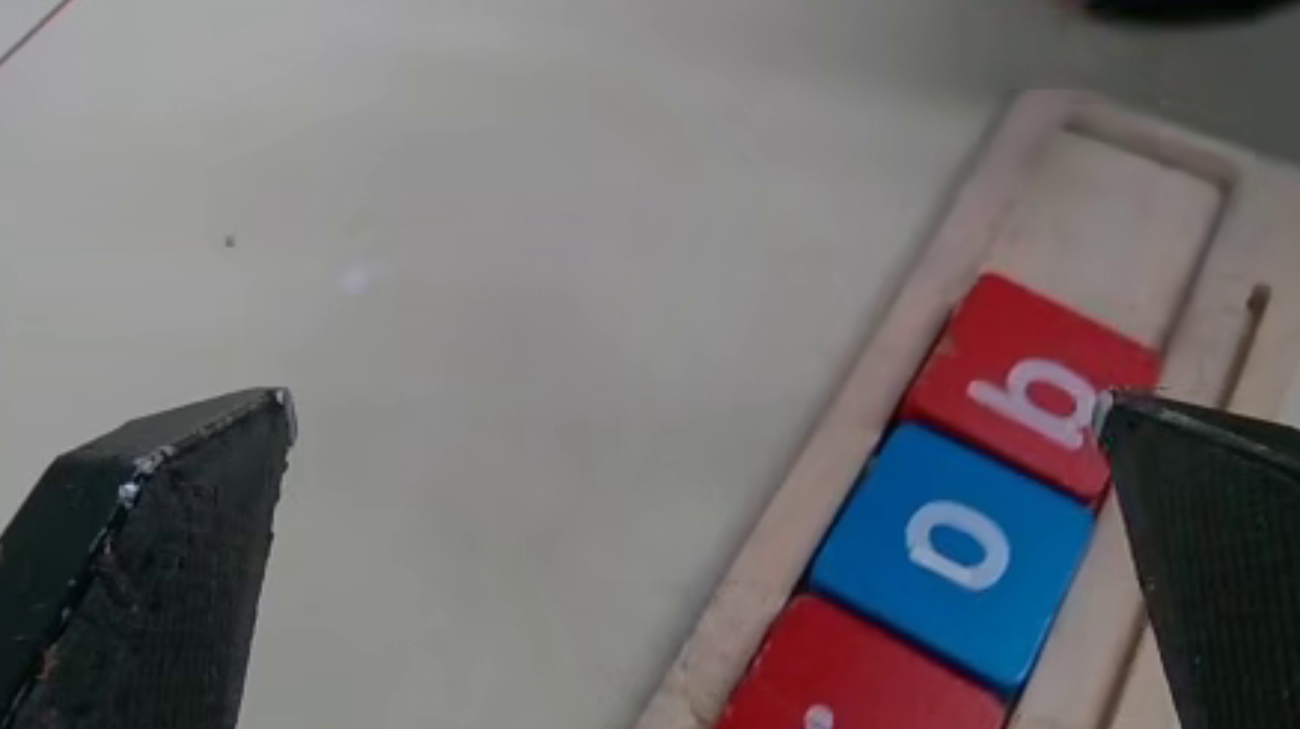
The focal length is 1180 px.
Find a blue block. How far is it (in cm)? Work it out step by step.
Location: (956, 551)
Edge pixels: (851, 502), (1058, 606)
Span in pixels = sqrt((1058 - 851)**2 + (606 - 502)**2) = 232 px
Real span ~ 3.0 cm
Distance = focal length * real span / span in pixels = 1180 * 3.0 / 232 = 15.3 cm
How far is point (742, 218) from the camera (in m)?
0.206
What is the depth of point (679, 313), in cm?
19.5
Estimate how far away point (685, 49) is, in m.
0.232
